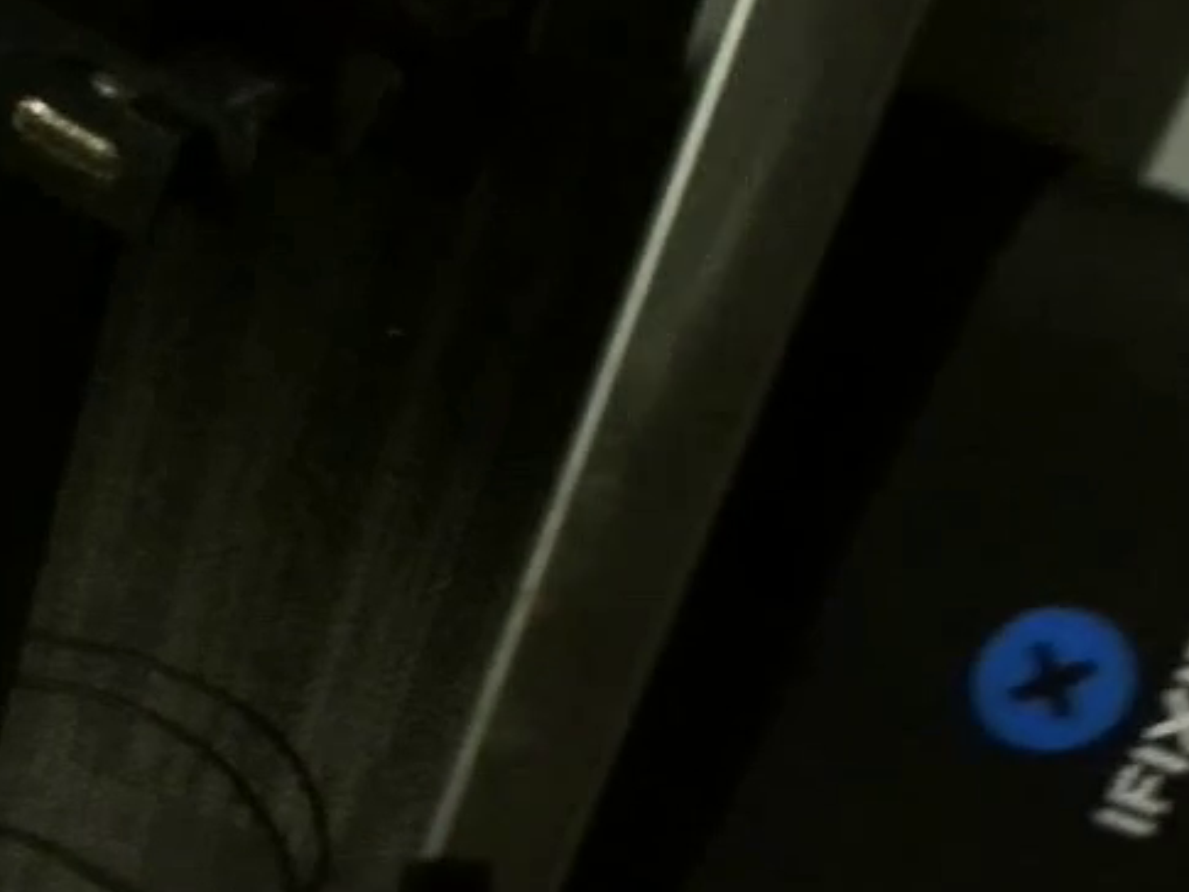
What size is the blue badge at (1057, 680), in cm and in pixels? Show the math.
True size ≈ 2.3 cm
Edge pixels: (969, 680), (1136, 680)
Apparent size = 1136 - 969 = 167 px
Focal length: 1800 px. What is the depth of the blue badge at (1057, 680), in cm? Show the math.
Distance from the camera = focal length × true size / apparent size = 1800 × 2.3 / 167 = 24.8 cm
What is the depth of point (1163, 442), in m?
0.235
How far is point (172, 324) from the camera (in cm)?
118.5
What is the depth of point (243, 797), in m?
1.351
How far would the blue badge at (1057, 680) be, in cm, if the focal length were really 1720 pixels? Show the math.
Distance from the camera = focal length × true size / apparent size = 1720 × 2.3 / 167 = 23.7 cm
